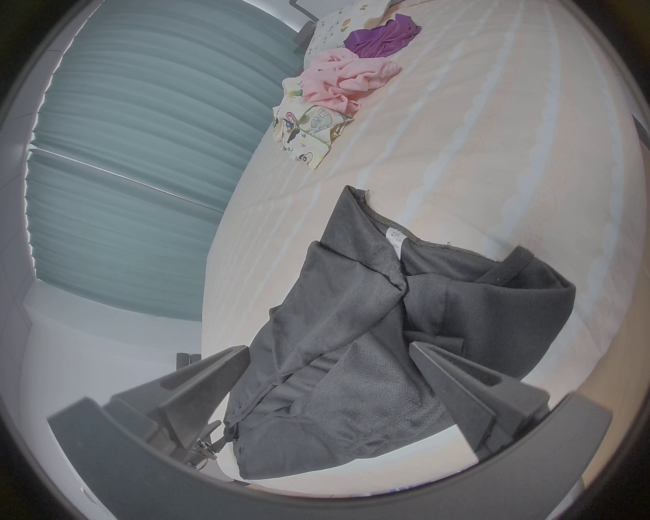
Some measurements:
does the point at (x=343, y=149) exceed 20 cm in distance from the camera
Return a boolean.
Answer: true
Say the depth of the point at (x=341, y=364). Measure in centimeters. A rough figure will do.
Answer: It's 14 cm away.
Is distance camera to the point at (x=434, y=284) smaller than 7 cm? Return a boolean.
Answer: false
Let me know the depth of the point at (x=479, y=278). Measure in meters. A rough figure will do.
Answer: Around 0.09 m.
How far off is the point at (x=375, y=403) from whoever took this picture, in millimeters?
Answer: I'd estimate 102 mm.
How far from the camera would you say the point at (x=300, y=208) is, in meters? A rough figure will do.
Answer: Roughly 0.30 m.
